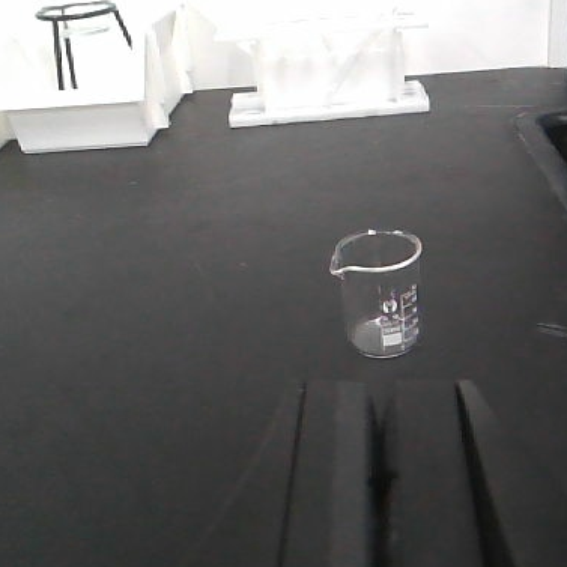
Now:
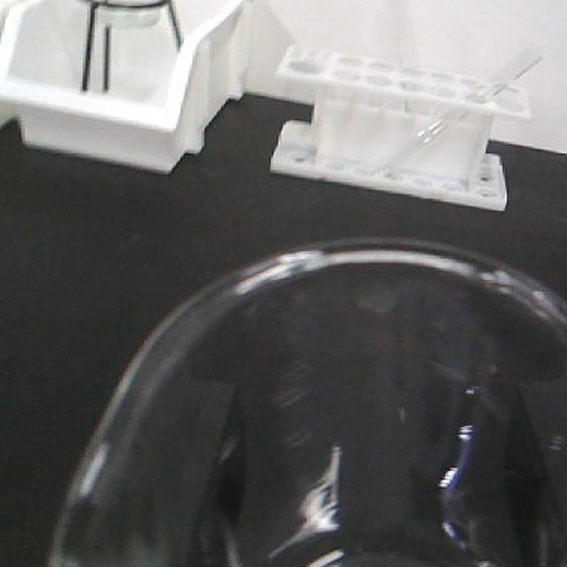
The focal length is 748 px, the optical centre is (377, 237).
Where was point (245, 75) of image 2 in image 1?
[192, 73]
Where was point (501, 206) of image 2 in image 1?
[426, 108]
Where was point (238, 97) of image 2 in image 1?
[190, 91]
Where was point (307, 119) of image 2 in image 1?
[251, 90]
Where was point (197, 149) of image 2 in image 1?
[166, 126]
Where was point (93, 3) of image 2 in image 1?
[54, 21]
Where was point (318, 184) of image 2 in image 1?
[272, 127]
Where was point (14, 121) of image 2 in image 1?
[11, 140]
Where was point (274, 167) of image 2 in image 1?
[233, 123]
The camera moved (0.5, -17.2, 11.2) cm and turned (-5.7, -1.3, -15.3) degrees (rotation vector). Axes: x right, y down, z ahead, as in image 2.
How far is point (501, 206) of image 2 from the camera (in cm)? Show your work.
Same point in image 1: (426, 108)
Lens distortion: small
With the camera's turn undone = (426, 108) rotated by (5.7, 1.3, 15.3) degrees = (487, 51)
Parallax in y = 51 - 206 = -155 px
Pixels from centre = 51 - 237 = -186 px
Depth = (focal length * move down - pixels from centre * move ahead) / parallax = (748 * (-17.2) - (-186) * 11.2) / (-155) = (-12865.6 - (-2083.2)) / (-155) = -10782.4 / (-155) = 69.6 cm
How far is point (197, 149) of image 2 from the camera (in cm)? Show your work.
Same point in image 1: (166, 126)
Lens distortion: small
With the camera's turn undone = (166, 126) rotated by (5.7, 1.3, 15.3) degrees = (227, -1)
Parallax in y = -1 - 149 = -150 px
Pixels from centre = -1 - 237 = -238 px
Depth = (focal length * move down - pixels from centre * move ahead) / parallax = (748 * (-17.2) - (-238) * 11.2) / (-150) = (-12865.6 - (-2665.6)) / (-150) = -10200 / (-150) = 68.0 cm
